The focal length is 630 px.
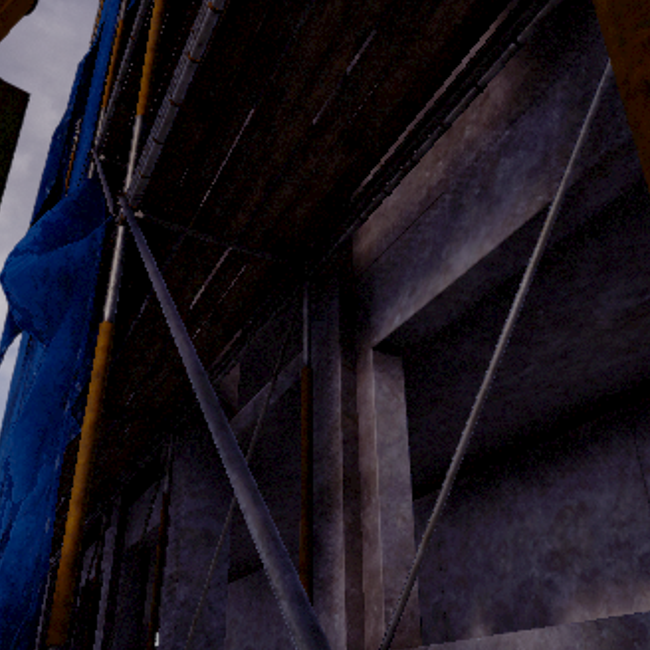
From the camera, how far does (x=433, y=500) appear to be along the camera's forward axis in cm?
1027

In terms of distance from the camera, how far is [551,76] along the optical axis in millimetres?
3788

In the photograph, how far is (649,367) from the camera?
6.36 metres

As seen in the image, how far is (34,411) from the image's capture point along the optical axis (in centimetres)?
527

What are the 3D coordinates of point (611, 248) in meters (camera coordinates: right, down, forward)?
(2.20, -0.58, 4.63)

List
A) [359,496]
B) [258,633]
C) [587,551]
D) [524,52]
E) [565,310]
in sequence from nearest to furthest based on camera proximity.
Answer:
[524,52], [359,496], [565,310], [587,551], [258,633]

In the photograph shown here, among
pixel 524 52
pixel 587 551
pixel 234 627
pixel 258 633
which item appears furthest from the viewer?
pixel 234 627

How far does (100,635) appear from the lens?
10.7m

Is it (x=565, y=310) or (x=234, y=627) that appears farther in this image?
(x=234, y=627)

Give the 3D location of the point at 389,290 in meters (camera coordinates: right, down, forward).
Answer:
(0.53, -0.25, 4.98)

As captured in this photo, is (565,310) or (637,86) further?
(565,310)

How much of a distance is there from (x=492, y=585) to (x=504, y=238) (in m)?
6.48

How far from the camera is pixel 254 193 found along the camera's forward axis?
4.99 meters

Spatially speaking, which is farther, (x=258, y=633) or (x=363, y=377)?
(x=258, y=633)

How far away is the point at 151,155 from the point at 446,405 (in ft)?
13.8

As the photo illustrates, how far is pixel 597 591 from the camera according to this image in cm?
694

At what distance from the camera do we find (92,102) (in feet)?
43.1

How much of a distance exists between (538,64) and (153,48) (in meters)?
3.56

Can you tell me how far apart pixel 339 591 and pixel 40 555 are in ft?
6.10

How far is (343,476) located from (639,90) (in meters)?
4.21

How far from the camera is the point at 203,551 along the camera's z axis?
7.91 m

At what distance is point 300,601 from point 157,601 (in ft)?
24.2

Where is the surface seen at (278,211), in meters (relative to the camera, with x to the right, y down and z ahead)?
(-0.32, -0.86, 5.15)
